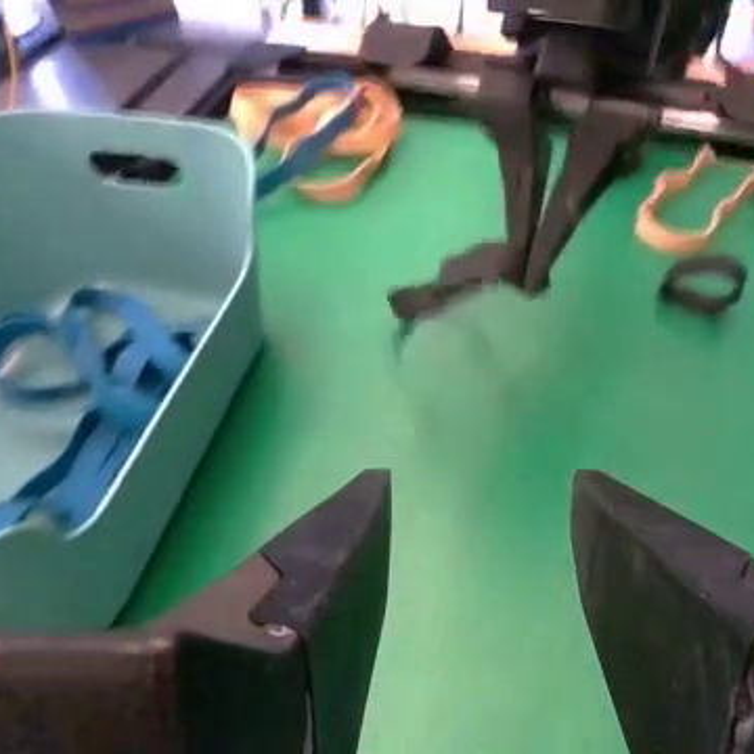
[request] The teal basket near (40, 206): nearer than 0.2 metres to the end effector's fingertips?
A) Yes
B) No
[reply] B
